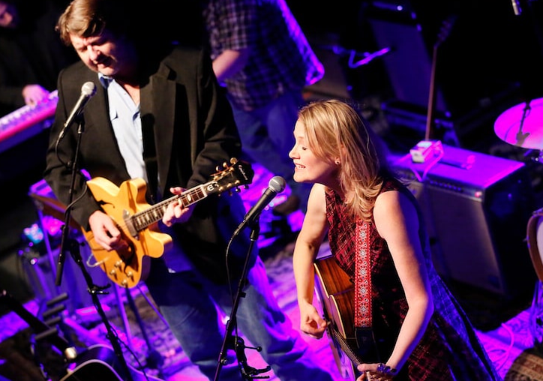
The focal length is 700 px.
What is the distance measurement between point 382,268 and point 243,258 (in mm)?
917

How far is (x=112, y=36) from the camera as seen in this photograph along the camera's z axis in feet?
10.5

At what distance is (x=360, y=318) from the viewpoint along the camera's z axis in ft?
8.83

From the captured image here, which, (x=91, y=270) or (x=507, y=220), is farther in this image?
(x=91, y=270)

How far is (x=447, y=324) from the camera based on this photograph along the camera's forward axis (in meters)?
2.73

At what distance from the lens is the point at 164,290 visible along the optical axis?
352 centimetres

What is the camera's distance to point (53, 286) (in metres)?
5.61

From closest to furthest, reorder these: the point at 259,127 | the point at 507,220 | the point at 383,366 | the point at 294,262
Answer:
1. the point at 383,366
2. the point at 294,262
3. the point at 507,220
4. the point at 259,127

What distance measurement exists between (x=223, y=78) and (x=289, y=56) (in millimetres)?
541

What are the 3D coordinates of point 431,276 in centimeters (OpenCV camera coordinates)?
(63, 34, 274)

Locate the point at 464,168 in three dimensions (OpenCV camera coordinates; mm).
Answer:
(1272, -146, 4603)

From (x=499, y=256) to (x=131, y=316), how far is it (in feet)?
9.76

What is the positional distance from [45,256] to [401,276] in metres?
3.65

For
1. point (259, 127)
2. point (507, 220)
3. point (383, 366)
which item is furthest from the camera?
point (259, 127)

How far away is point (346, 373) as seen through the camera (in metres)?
3.03

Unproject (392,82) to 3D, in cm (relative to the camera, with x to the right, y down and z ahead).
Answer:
(123, -109, 708)

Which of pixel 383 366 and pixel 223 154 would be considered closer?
pixel 383 366

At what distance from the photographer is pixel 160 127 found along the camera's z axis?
3.27 metres

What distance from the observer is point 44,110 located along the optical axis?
209 inches

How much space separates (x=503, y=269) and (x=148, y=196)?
7.77 feet

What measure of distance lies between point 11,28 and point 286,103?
282 centimetres

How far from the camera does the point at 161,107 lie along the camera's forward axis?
3254 millimetres

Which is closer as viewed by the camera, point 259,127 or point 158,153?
point 158,153
